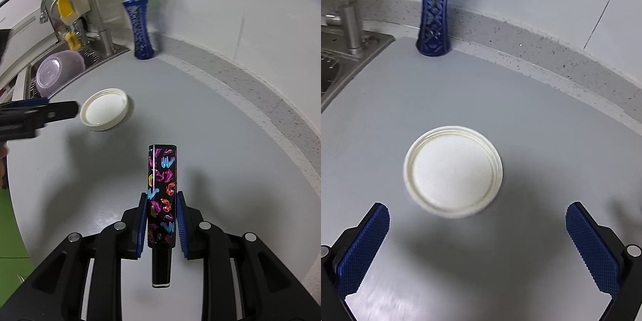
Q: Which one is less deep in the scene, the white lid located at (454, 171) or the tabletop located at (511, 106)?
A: white lid
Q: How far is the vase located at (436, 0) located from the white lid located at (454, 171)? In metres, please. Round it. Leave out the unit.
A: 0.22
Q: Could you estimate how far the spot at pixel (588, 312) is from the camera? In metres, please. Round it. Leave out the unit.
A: 0.17
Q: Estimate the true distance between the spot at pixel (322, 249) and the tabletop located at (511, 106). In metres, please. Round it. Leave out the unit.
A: 0.26
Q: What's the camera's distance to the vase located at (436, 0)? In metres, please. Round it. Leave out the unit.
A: 0.22
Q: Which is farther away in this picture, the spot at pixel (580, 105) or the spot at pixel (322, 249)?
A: spot at pixel (580, 105)
